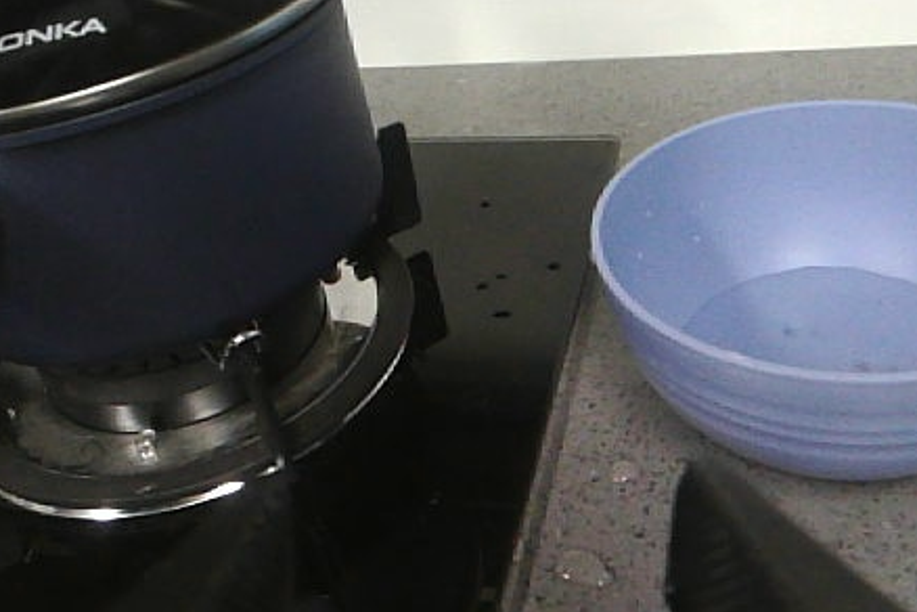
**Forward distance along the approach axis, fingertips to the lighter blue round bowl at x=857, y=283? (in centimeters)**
24.8 centimeters

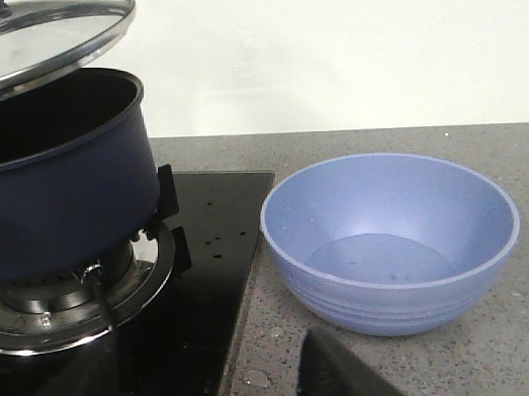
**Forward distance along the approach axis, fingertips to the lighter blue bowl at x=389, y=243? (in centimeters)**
24.6 centimeters

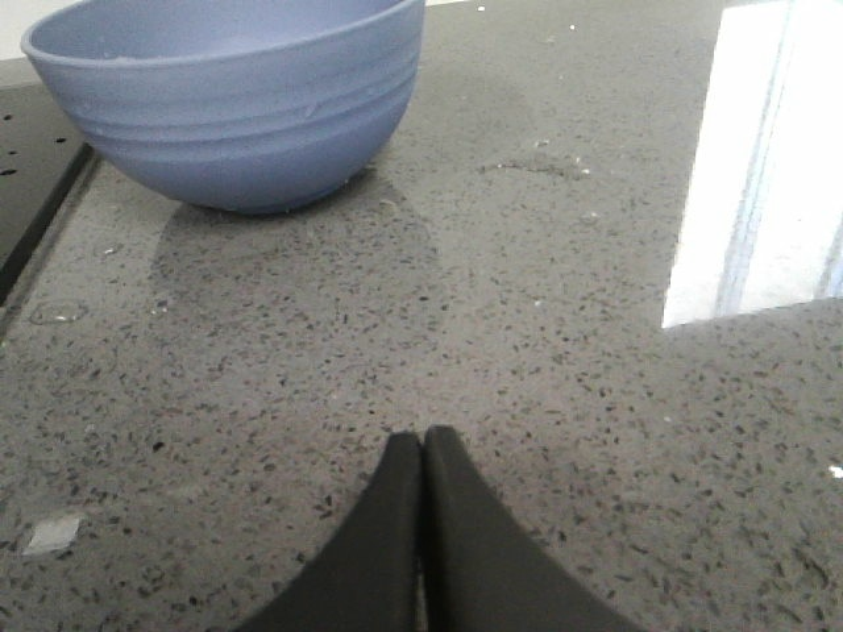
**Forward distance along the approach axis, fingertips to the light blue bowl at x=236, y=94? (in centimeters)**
11.0 centimeters

